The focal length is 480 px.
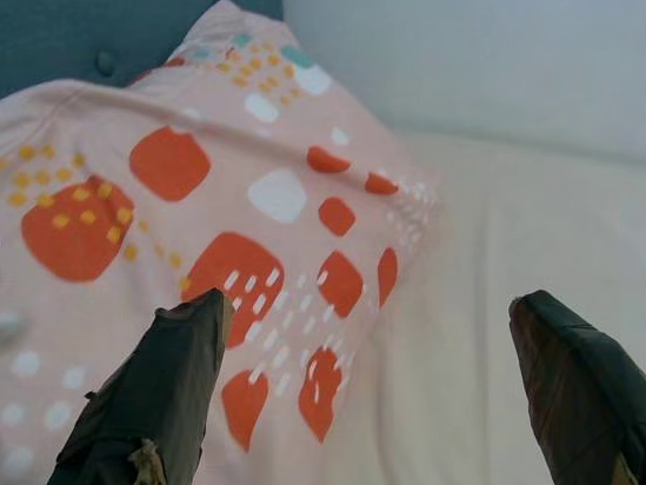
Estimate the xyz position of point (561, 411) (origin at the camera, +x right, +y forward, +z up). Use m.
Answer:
(0.040, 0.081, -0.028)

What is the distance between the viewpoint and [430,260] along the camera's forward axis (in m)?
0.607

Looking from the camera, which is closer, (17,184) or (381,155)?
(17,184)

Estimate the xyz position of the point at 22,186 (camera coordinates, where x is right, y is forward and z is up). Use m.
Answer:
(-0.176, 0.282, 0.033)

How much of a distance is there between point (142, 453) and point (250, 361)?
277 mm

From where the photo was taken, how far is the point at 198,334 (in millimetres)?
84

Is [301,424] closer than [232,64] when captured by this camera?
Yes

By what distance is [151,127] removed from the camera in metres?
0.341

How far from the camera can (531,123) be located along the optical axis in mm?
799

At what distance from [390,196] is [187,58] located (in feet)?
0.781

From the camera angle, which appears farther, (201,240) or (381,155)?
(381,155)

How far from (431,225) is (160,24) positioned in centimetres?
39.1

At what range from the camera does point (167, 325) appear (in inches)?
3.24

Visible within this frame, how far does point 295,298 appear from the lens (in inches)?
14.94

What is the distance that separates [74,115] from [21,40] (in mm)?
102

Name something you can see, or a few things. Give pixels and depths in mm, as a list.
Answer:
- pillow (179, 186): 341 mm

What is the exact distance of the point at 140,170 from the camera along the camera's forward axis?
32.4 cm

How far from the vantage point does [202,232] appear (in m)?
0.339
